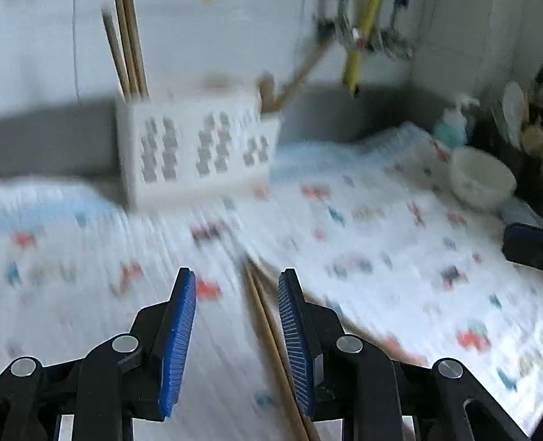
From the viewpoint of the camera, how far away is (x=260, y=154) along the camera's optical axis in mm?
417

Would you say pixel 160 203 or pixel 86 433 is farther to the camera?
pixel 160 203

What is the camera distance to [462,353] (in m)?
0.272

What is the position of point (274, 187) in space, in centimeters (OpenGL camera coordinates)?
(0.4, 4.4, -46.4)

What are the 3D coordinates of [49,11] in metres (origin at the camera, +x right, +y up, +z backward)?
(-0.248, 0.234, -0.274)

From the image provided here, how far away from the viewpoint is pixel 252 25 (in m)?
0.427

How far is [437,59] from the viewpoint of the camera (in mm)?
598

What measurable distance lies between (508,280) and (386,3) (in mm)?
489

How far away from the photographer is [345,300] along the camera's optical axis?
12.49 inches

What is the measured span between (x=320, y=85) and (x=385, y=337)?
16.20 inches

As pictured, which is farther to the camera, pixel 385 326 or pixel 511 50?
pixel 511 50

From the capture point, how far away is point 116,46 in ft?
0.776

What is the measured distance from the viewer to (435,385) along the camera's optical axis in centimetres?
6.4

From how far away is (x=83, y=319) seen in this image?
24.9 centimetres

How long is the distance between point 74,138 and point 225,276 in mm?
251

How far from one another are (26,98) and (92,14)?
130 mm

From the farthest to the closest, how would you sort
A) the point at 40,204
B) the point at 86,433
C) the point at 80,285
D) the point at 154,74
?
the point at 154,74, the point at 40,204, the point at 80,285, the point at 86,433

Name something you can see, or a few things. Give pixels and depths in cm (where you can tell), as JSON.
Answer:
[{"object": "white bowl", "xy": [482, 178]}, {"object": "teal bottle", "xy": [451, 128], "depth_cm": 55.2}, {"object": "white perforated utensil holder", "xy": [195, 150], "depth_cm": 35.6}]
